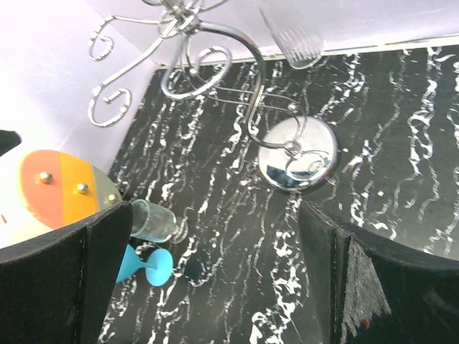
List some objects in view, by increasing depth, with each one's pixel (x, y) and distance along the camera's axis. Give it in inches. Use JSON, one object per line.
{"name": "round silver disc", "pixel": [305, 163], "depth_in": 18.4}
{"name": "metal scroll stand", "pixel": [300, 152], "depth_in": 18.8}
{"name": "clear wine glass", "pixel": [152, 222], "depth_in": 19.5}
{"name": "orange and yellow object", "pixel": [55, 190], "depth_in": 21.4}

